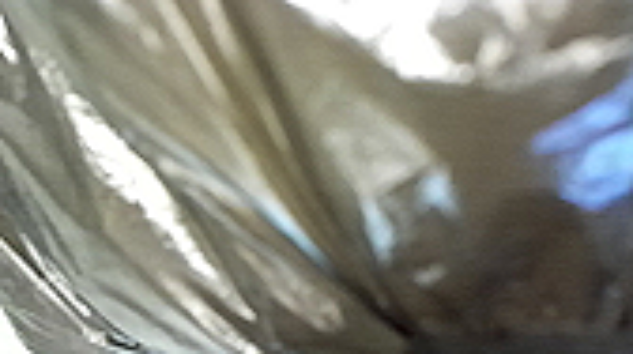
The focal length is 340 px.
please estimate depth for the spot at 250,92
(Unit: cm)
8.4
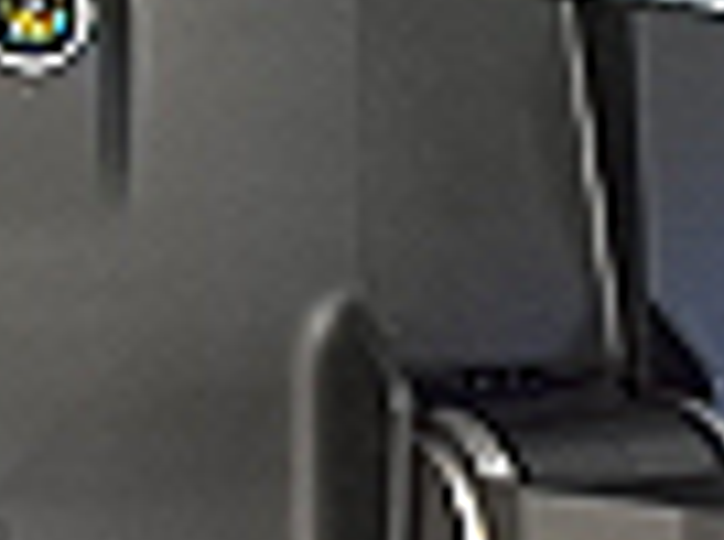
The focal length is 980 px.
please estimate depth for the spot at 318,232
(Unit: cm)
50.0
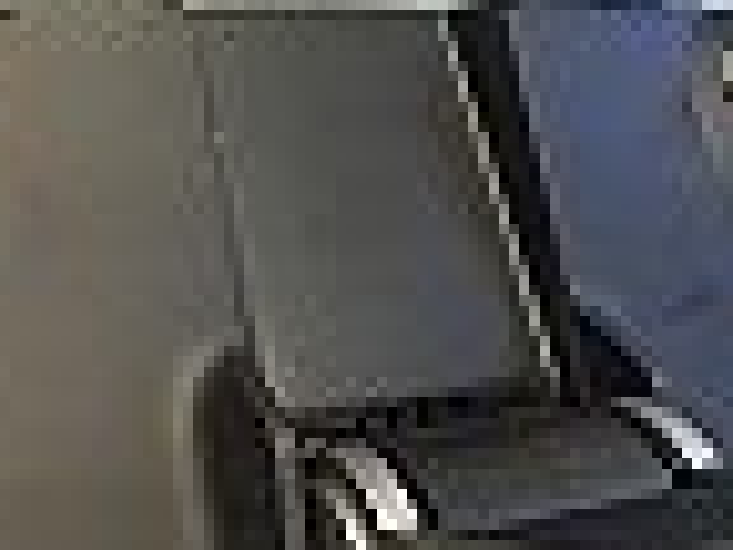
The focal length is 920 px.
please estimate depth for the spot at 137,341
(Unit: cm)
41.9
